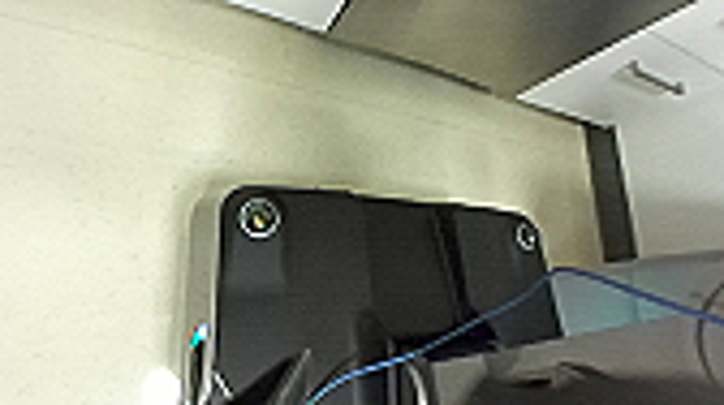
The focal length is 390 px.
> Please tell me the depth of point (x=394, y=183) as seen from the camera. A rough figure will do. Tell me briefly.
Close to 104 centimetres.
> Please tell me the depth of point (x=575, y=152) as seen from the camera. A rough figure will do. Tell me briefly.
Close to 149 centimetres.
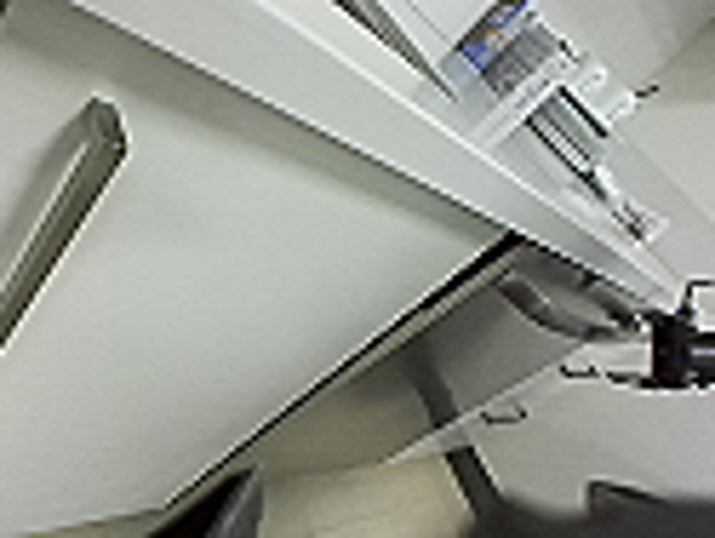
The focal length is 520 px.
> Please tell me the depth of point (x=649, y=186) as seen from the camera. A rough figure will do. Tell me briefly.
Close to 156 centimetres.
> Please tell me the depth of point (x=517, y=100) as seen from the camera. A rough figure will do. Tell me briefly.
Close to 119 centimetres.
